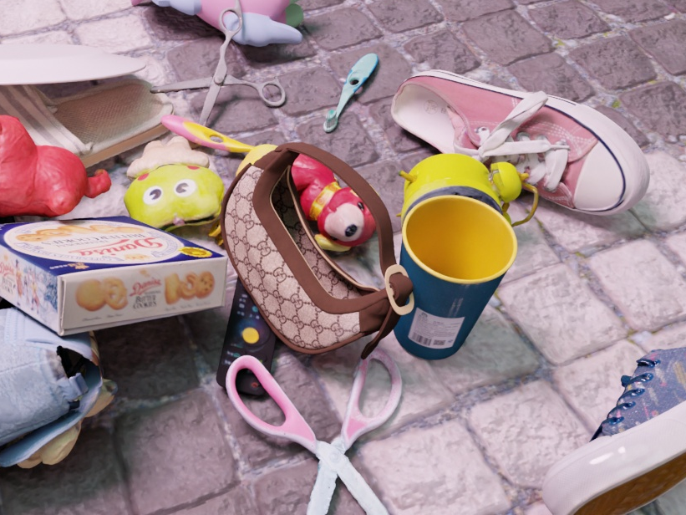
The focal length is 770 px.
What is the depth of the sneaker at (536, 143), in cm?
69.0
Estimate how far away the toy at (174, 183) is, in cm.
70.3
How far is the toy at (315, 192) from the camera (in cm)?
68.0
